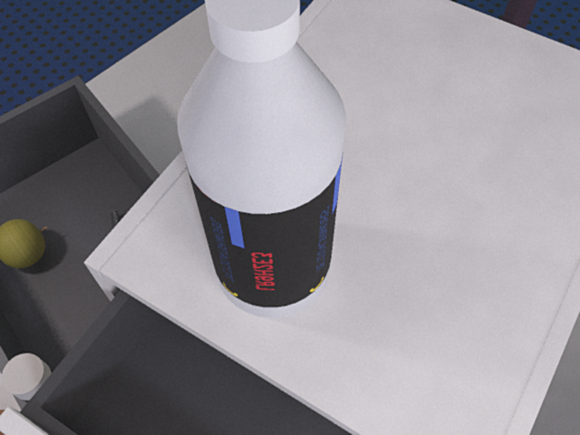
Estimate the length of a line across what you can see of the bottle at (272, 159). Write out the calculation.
Actual span ≈ 6.2 cm
Endpoints: (185, 159), (342, 159)
Span in the image = 342 - 185 = 157 px
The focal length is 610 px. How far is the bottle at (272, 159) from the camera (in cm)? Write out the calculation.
Distance from the camera = focal length × actual span / span in the image = 610 × 6.2 / 157 = 24.1 cm
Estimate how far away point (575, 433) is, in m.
0.706
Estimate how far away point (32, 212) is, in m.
0.861
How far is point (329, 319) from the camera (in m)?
0.341
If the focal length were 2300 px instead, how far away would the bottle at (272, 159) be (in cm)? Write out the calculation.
Distance from the camera = focal length × actual span / span in the image = 2300 × 6.2 / 157 = 90.8 cm
